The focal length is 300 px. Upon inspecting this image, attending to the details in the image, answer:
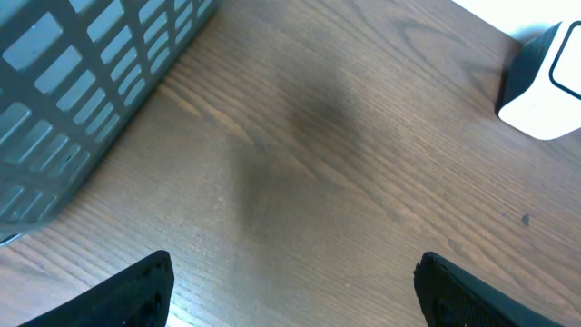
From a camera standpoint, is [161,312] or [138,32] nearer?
[161,312]

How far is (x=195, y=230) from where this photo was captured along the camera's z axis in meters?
0.27

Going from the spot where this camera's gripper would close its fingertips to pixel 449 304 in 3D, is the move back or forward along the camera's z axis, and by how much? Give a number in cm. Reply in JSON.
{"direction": "back", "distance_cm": 1.9}

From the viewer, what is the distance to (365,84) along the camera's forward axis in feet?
1.19

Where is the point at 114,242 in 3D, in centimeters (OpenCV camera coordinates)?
(-15.5, 6.9, 25.5)

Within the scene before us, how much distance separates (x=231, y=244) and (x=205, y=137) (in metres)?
0.11

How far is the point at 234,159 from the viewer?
0.30 meters

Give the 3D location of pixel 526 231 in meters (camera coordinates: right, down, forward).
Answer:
(0.288, 0.083, 0.359)

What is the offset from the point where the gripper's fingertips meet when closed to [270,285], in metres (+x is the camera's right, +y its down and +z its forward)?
(-0.019, 0.080, 0.181)

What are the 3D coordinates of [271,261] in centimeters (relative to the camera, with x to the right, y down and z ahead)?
(-2.0, 9.3, 28.2)

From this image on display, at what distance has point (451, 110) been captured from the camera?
38.2cm

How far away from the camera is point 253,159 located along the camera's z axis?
304 mm

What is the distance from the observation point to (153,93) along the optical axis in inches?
11.73

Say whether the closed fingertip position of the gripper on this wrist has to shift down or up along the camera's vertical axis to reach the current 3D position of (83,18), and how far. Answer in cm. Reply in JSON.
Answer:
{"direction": "up", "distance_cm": 10.4}

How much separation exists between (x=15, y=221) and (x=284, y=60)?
0.28m

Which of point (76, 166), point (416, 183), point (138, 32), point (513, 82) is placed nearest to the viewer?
point (138, 32)

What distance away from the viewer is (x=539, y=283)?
34.4 centimetres

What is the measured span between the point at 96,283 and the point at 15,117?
0.17 meters

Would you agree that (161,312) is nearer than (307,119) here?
Yes

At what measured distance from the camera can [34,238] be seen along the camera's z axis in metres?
0.24

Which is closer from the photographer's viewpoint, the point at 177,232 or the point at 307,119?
the point at 177,232

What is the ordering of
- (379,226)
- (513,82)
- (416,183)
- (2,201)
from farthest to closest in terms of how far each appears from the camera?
(513,82) > (416,183) > (379,226) > (2,201)

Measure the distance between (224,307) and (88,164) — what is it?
0.551 feet

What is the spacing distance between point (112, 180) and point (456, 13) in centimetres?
50.1

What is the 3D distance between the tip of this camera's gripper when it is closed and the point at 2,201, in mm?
170

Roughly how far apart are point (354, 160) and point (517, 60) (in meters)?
0.29

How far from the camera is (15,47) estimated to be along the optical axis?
0.12 m
